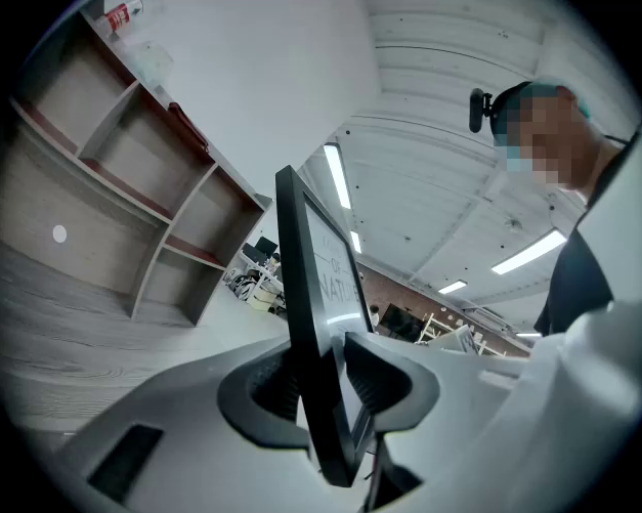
Which is more close to camera, the spot at column 459, row 247 or the spot at column 400, row 333? Answer in a sentence.
I'd say the spot at column 459, row 247.

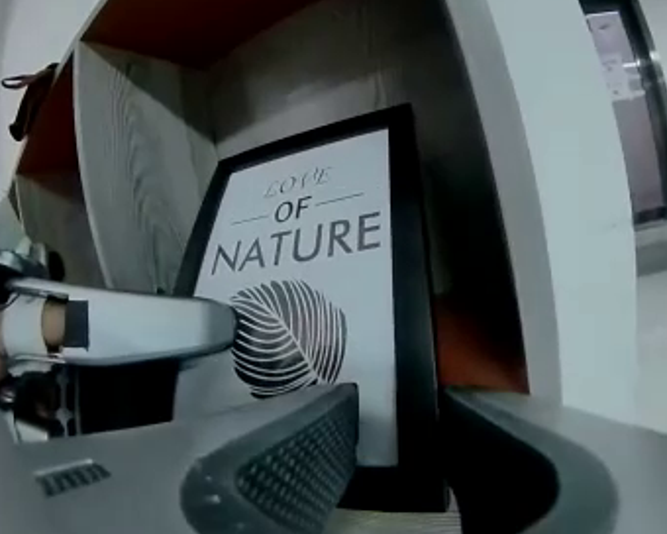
Which is more close to camera, the spot at column 310, row 201 or the spot at column 403, row 368? Answer in a sentence.
I'd say the spot at column 403, row 368.

